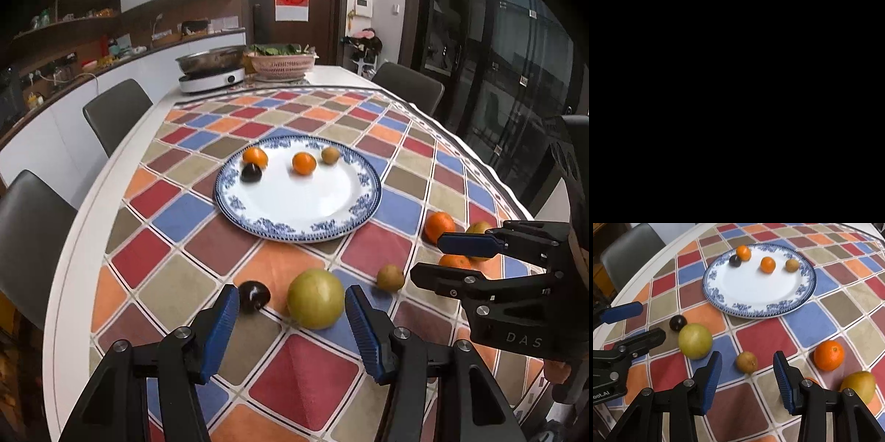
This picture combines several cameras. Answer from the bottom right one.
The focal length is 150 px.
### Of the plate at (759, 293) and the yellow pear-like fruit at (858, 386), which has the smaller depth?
the yellow pear-like fruit

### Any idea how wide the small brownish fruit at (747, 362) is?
2.7 cm

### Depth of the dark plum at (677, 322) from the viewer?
21.4 cm

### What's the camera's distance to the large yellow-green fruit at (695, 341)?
17.5 cm

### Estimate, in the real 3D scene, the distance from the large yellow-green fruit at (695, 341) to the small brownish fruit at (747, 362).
6.8 cm

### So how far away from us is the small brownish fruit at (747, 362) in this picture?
16.7 cm

